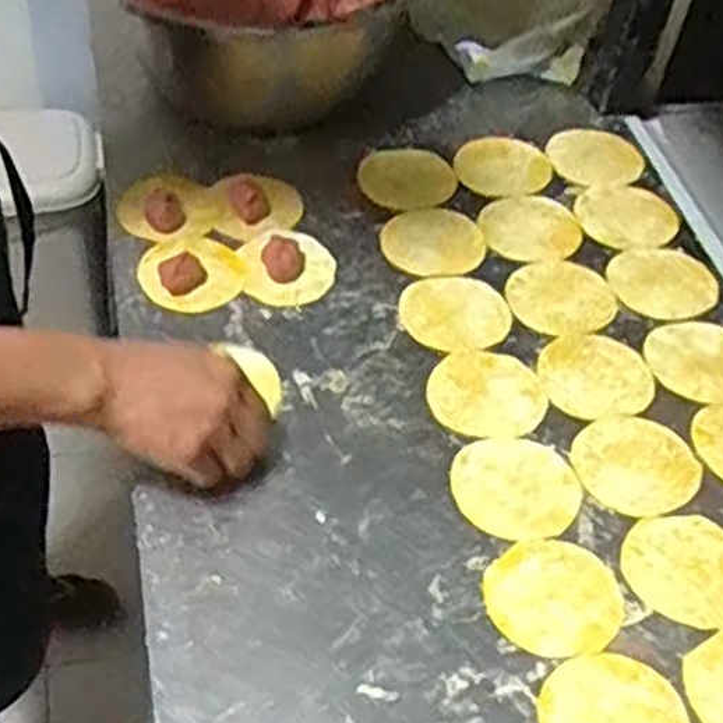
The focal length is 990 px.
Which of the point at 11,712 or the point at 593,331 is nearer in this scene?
the point at 593,331

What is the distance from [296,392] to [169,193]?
22.0 centimetres

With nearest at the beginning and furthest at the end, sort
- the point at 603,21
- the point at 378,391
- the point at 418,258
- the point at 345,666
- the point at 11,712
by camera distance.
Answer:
the point at 345,666 < the point at 378,391 < the point at 418,258 < the point at 603,21 < the point at 11,712

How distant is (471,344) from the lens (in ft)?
2.467

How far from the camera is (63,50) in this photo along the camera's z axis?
56.84 inches

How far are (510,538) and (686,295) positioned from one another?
28.6 centimetres

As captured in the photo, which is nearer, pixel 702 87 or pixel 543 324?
pixel 543 324

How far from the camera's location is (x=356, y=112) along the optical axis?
2.998ft

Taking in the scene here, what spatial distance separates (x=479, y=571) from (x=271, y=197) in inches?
14.78

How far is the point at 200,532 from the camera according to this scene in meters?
0.618

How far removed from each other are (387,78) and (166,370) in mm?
424

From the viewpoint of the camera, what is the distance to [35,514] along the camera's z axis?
3.228ft

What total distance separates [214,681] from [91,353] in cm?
20.4

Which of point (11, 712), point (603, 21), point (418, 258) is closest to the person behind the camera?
point (418, 258)

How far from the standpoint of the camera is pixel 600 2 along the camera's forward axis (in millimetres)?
906

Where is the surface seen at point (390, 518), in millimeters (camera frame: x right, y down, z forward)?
(19, 102, 638)

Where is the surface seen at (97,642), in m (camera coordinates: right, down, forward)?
(-0.385, 0.409, 1.379)

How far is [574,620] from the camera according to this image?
598 millimetres

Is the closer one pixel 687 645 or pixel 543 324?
pixel 687 645

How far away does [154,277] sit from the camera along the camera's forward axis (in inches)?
29.95

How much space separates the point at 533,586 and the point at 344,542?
0.398 ft

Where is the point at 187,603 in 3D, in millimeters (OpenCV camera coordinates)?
(-106, 147, 583)

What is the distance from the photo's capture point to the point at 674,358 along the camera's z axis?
0.758m
